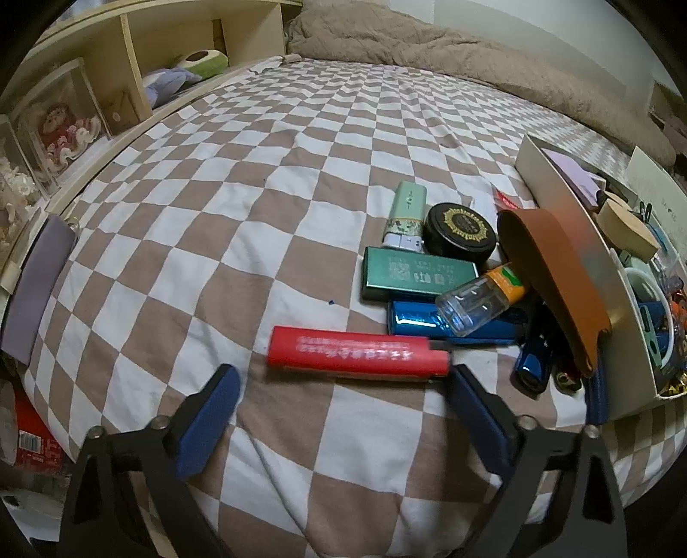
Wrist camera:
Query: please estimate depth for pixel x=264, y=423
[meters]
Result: about 0.094 meters
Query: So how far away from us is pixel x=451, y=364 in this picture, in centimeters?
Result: about 10.3 centimeters
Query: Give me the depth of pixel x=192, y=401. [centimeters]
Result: about 7.6 centimeters
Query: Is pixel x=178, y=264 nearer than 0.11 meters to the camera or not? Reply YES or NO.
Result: NO
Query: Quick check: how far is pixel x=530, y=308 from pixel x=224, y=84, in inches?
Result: about 27.8 inches
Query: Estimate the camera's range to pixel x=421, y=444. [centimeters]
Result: about 9.1 centimeters
